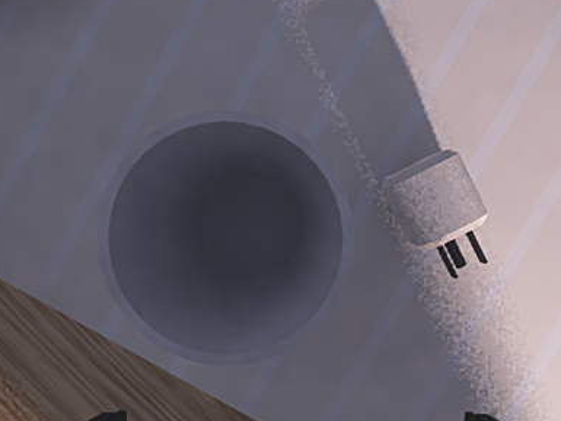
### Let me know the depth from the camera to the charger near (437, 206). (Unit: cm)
21.4 cm

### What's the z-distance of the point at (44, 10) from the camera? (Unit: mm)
255 mm

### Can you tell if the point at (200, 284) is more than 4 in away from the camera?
yes

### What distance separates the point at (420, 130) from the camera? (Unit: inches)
9.8 in

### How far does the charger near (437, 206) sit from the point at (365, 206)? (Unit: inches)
1.7 in

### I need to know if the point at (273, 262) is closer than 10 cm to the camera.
no

